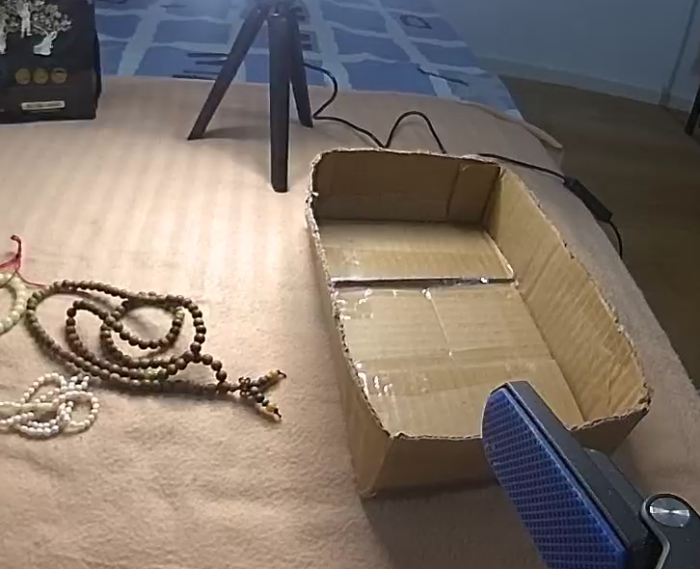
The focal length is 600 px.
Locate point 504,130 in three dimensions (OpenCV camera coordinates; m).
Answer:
(0.196, -0.183, 0.700)

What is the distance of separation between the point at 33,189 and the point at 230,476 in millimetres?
322

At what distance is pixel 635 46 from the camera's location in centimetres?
183.4

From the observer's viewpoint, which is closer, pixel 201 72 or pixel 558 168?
pixel 558 168

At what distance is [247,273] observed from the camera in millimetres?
424

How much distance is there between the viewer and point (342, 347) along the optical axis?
11.82 inches

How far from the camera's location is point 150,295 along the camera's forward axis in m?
0.380

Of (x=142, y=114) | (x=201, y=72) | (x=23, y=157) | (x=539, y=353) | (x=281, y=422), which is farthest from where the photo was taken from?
(x=201, y=72)

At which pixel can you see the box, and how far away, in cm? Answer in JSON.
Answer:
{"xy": [460, 307], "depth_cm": 42.8}

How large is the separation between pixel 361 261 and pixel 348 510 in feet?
0.650

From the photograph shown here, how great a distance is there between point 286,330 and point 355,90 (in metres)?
0.455

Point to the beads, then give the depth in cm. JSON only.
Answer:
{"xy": [132, 336], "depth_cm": 34.3}

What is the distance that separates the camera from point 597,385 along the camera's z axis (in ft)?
1.169

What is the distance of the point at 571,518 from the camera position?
0.269 feet

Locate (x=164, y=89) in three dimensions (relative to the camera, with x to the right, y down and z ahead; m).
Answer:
(-0.213, -0.227, 0.639)

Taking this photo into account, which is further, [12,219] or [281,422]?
[12,219]

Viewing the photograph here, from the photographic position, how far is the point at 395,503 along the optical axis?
305mm

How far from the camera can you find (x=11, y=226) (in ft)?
1.368

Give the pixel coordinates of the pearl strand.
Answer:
(45, 408)

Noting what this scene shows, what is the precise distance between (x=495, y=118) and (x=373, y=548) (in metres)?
0.589
